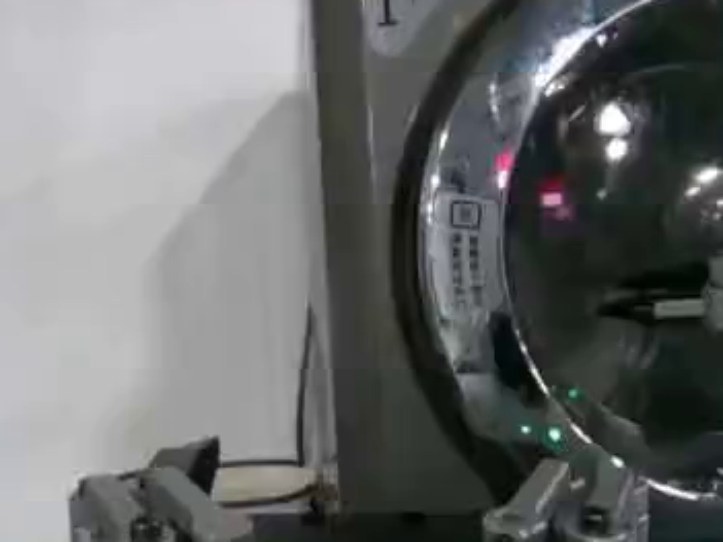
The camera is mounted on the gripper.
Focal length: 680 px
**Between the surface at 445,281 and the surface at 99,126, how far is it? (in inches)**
Roughly 44.9in.

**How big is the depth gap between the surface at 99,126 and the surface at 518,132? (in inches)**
Depth difference is 34.7in.

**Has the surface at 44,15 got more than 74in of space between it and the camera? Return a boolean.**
false

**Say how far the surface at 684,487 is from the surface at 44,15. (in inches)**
They're about 59.4in apart.

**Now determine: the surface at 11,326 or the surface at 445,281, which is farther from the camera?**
The surface at 11,326 is more distant.

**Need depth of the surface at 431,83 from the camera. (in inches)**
Around 23.9in.

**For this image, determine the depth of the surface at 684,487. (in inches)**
Looks like 22.5in.

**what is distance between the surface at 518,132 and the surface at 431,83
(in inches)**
Just about 3.6in.

